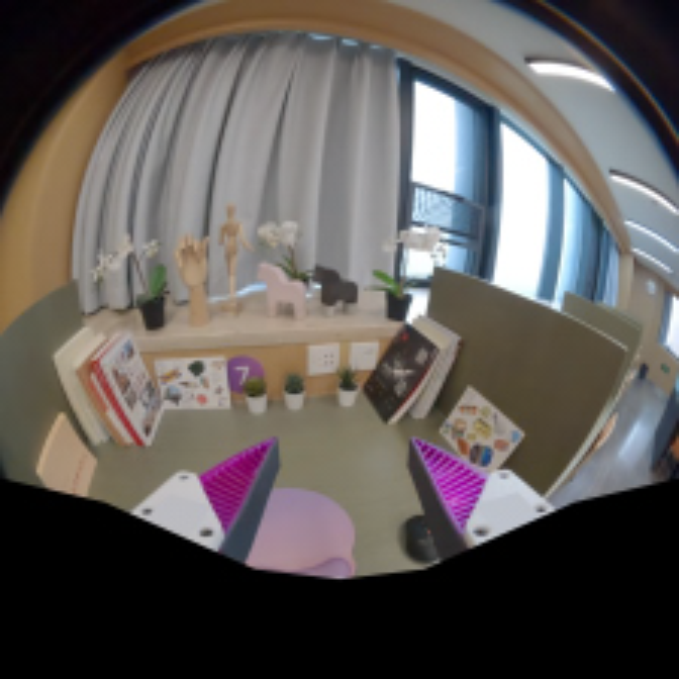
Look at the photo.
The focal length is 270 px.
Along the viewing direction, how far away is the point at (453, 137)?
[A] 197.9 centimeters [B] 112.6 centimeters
B

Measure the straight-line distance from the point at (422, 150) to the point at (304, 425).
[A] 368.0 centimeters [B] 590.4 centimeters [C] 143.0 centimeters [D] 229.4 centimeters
C

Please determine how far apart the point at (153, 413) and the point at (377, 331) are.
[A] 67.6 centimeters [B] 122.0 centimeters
A

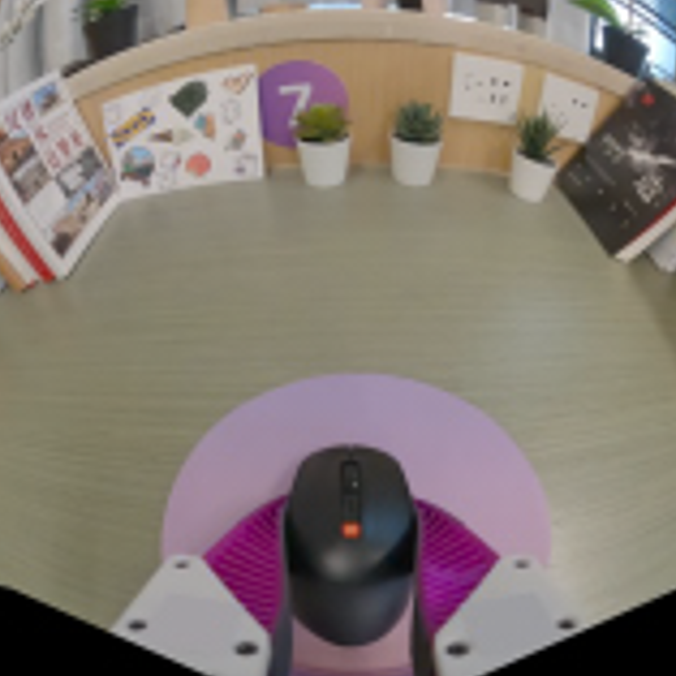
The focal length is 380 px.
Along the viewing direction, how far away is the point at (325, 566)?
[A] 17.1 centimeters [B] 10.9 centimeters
B

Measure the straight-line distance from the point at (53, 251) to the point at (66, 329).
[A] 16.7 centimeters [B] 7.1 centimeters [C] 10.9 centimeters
C

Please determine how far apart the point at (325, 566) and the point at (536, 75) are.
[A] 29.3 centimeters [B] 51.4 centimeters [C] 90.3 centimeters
B

